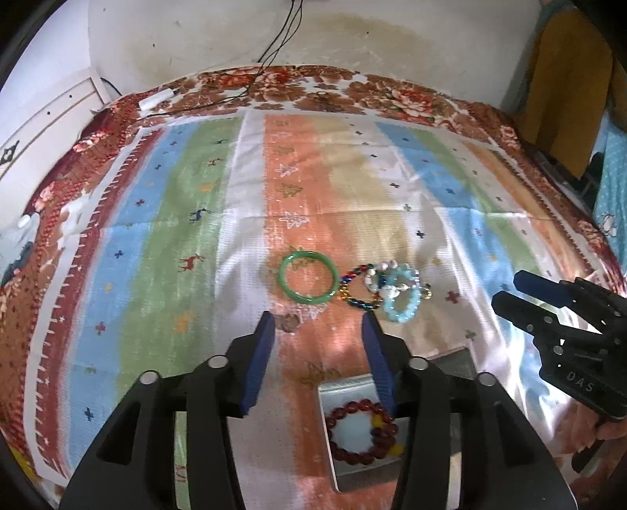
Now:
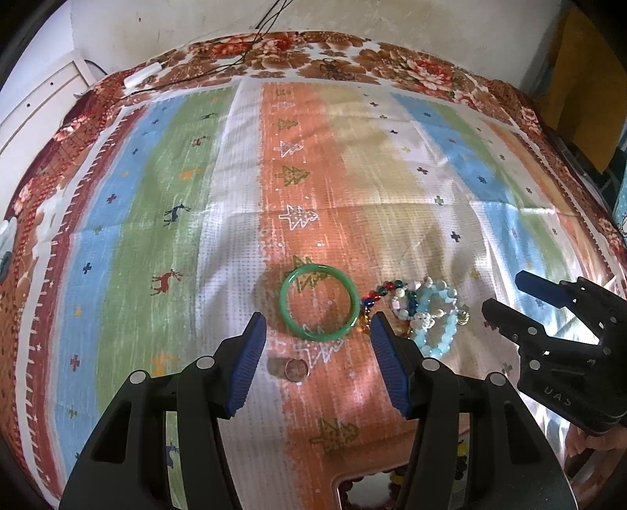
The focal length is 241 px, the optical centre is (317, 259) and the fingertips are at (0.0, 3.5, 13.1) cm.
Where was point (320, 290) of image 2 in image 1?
[309, 269]
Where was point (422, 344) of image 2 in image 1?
[390, 310]
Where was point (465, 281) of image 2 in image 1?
[428, 266]
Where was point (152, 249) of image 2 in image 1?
[179, 240]
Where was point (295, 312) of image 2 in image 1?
[291, 283]
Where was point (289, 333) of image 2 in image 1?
[285, 298]
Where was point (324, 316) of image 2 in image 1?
[312, 287]
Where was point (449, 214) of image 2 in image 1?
[415, 217]
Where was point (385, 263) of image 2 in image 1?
[360, 252]
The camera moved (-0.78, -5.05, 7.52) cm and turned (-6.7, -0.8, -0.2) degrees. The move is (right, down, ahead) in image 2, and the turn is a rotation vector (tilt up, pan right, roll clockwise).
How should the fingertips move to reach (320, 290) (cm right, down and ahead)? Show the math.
Same point in image 1: (309, 269)
Lens distortion: small
Corrected for the turn = (309, 269) rotated by (6.7, 0.8, 0.2) degrees = (312, 241)
Disparity in y = 241 - 290 = -49 px
Pixels from centre = 241 - 259 = -18 px
Depth = (focal length * move down - pixels from centre * move ahead) / disparity = (241 * (-5.05) - (-18) * 7.52) / (-49) = (-1217.05 - (-135.36)) / (-49) = -1081.69 / (-49) = 22.1 cm
Right of the camera = (x - centre x) * depth / focal length = (320 - 317) * 22.1 / 241 = 0.3 cm
Down from the camera = (y - centre y) * depth / focal length = (290 - 259) * 22.1 / 241 = 2.8 cm
From the fingertips = (right, down, depth) - fingertips = (0.3, 2.8, 22.1) - (0.0, 3.5, 13.1) = (0.3, -0.7, 9.0) cm
Would the fingertips close on that exact spot? no
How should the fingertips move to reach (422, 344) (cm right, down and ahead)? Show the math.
Same point in image 1: (390, 310)
Lens distortion: too large to triangulate
Depth by eye: about 19.9 cm
Right of the camera: about 9.8 cm
Down from the camera: about 8.0 cm
From the fingertips = (right, down, depth) - fingertips = (9.8, 8.0, 19.9) - (0.0, 3.5, 13.1) = (9.8, 4.5, 6.8) cm
Would the fingertips close on that exact spot? no
